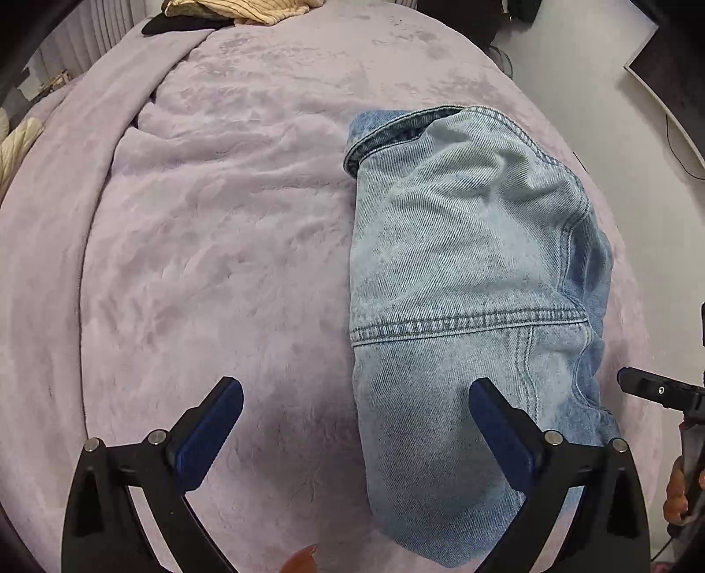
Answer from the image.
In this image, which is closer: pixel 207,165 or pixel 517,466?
Pixel 517,466 is in front.

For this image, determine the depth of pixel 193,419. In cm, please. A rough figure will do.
It's 7 cm away.

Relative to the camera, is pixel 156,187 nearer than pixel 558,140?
yep

